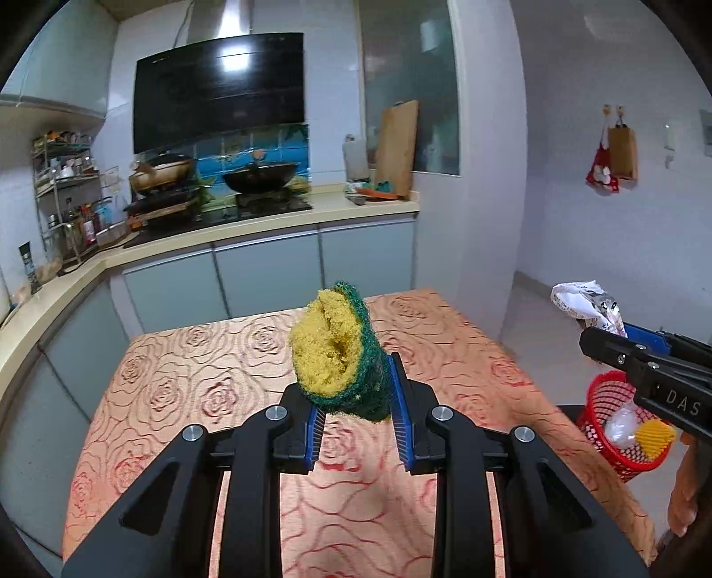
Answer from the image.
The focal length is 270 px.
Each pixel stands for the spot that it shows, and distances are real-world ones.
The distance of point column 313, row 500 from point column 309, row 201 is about 42.1 in.
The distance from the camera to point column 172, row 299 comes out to 31.5 in.
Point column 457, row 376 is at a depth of 13.8 in.
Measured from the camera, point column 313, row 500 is 8.1 in away.
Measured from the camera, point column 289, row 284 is 37.2 in away.
